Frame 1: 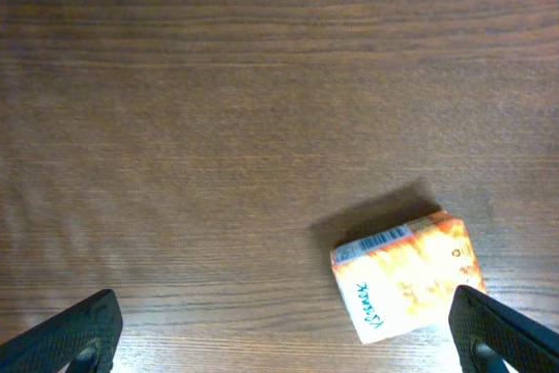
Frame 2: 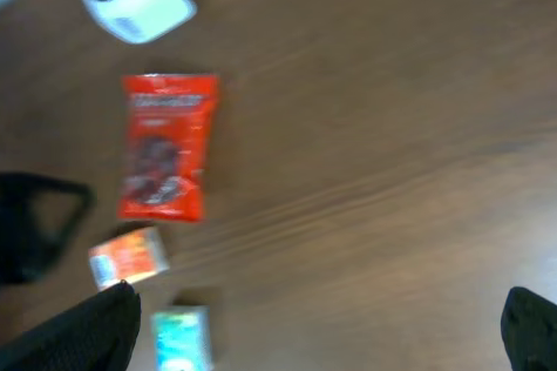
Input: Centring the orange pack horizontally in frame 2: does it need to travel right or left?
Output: Right
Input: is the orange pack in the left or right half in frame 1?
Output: Right
